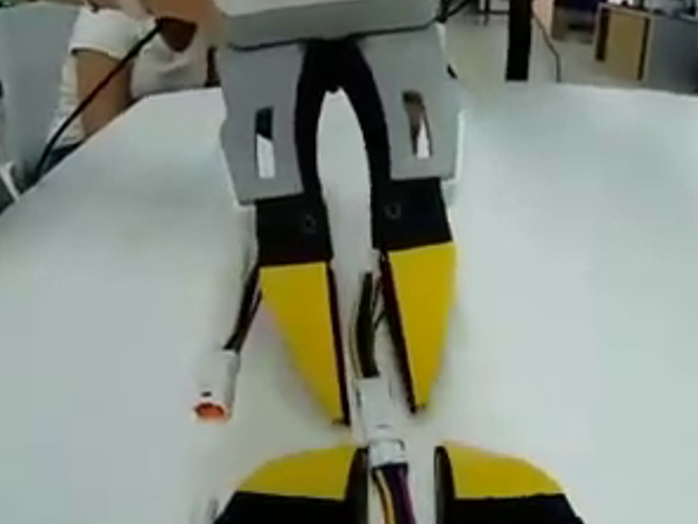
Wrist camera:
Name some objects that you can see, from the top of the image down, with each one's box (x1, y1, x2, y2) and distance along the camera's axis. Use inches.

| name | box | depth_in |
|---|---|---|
| white cable connector | [193, 349, 241, 423] | 5.7 |
| white cable connector | [366, 423, 406, 470] | 5.1 |

